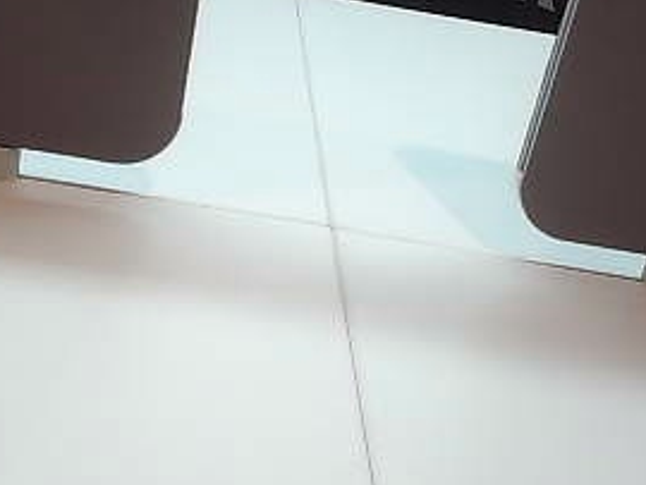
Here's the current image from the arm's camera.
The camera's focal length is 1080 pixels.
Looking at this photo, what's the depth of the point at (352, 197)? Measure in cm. 72.1 centimetres
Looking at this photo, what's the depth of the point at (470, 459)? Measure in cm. 46.3 centimetres
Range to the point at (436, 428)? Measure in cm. 48.0 centimetres
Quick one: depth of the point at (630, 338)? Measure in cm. 60.7 centimetres
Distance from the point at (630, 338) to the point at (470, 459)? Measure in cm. 18.1 centimetres
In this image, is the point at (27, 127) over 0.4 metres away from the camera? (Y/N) Y
